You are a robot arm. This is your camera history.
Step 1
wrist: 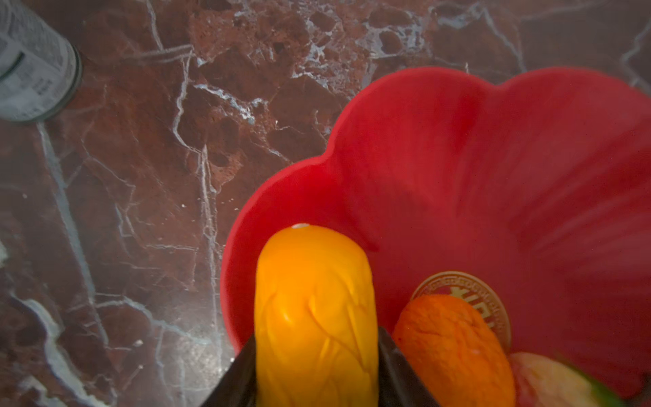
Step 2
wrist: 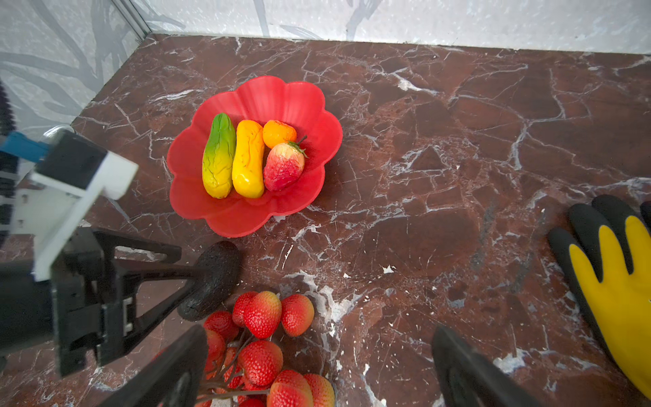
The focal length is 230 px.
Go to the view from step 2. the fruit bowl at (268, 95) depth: 38.1 cm
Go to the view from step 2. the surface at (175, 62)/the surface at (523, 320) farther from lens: the surface at (175, 62)
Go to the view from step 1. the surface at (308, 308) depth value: 6.5 cm
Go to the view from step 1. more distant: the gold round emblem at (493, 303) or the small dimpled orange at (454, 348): the gold round emblem
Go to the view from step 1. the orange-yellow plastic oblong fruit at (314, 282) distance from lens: 6.7 cm
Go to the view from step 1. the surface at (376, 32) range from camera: 17.5 cm
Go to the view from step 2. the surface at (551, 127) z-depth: 31.5 cm
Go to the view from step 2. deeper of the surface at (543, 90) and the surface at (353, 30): the surface at (353, 30)
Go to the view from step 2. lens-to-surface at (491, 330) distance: 23.5 cm
